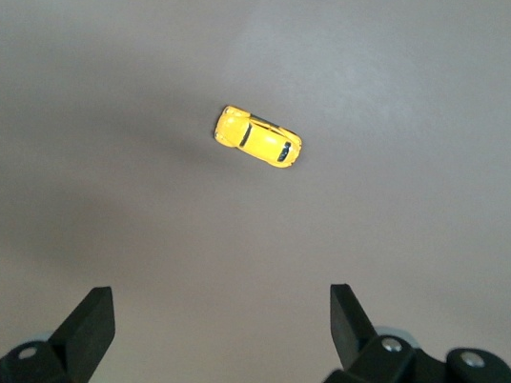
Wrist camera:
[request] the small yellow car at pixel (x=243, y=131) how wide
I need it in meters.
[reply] about 0.044 m
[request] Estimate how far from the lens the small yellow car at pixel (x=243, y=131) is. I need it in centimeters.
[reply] about 42.2 cm
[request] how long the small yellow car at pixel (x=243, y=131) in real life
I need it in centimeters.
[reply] about 10.3 cm
